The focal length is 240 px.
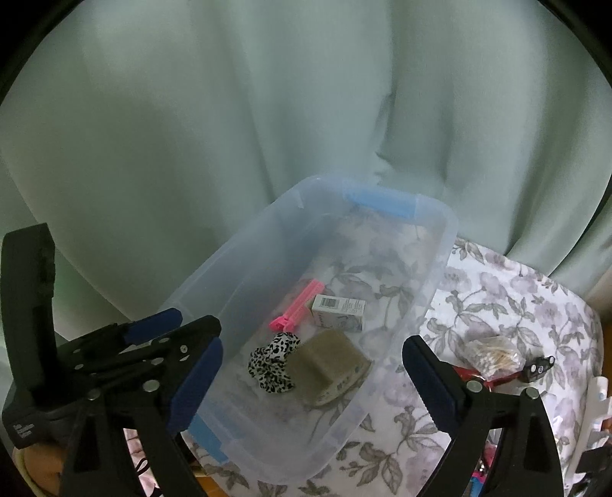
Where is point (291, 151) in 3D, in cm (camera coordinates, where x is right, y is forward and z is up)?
(-3.2, 37.0, 20.4)

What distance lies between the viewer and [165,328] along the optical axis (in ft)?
0.525

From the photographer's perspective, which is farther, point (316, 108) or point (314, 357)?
point (316, 108)

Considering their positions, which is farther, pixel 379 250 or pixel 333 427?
pixel 379 250

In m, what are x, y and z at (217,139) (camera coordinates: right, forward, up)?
(-0.116, 0.246, 0.163)

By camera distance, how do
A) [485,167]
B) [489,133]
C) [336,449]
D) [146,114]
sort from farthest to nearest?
[485,167]
[489,133]
[146,114]
[336,449]

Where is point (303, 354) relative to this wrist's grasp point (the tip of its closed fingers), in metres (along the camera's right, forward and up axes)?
(-0.008, 0.100, -0.052)

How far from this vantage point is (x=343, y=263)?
41.6cm

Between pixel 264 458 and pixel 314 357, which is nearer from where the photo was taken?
pixel 264 458

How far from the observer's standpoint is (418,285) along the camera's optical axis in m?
0.353

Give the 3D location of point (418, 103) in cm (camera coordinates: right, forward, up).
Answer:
(15.5, 24.7, 23.6)

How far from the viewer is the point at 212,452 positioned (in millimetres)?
136

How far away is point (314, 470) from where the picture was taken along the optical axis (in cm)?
10.1

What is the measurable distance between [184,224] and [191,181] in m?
0.060

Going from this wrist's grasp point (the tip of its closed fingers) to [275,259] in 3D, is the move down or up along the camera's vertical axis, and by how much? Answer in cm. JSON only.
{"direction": "up", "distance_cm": 4.9}

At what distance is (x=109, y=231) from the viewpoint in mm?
184

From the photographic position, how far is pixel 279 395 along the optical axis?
285 mm

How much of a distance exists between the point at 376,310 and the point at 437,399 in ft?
0.914

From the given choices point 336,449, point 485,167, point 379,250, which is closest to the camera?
point 336,449

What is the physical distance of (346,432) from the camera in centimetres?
11.4

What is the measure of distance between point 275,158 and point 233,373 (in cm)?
36.8

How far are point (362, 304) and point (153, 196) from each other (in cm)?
30.5

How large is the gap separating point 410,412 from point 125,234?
1.321ft

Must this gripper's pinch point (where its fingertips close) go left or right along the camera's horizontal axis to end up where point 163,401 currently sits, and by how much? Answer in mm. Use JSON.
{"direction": "left", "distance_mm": 49}

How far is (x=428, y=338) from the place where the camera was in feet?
0.960

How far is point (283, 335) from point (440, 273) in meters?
0.201

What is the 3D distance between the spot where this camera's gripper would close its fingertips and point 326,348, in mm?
115
